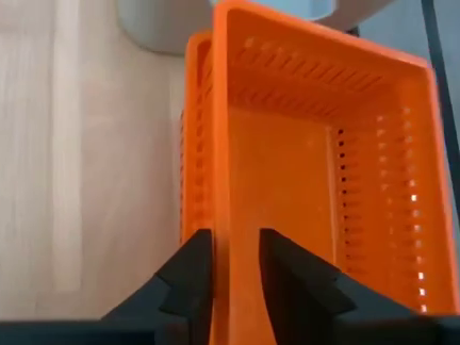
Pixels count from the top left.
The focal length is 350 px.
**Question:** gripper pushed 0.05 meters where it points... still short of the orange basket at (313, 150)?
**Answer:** Yes

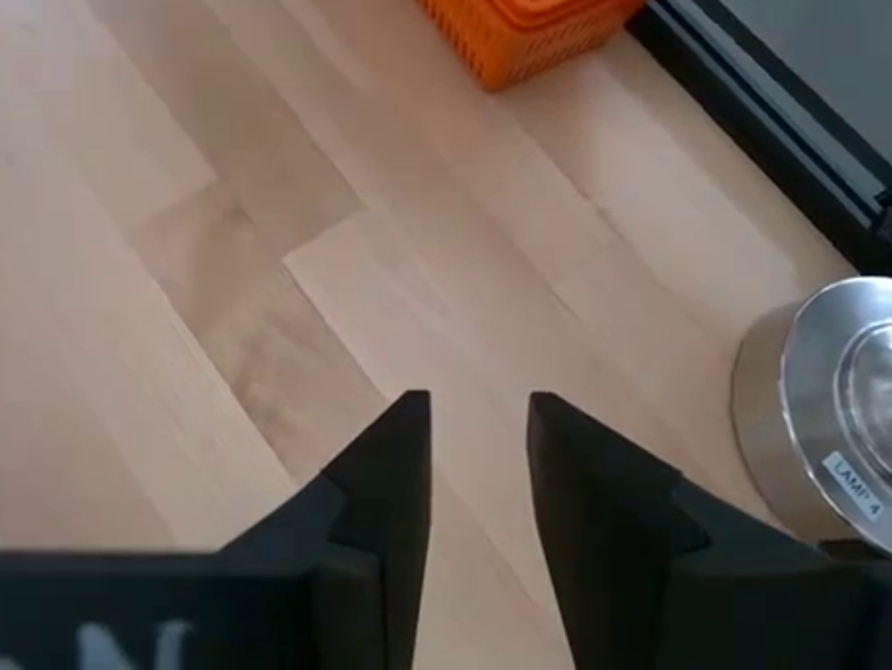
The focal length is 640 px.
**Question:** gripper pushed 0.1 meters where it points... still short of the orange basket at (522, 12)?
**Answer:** Yes

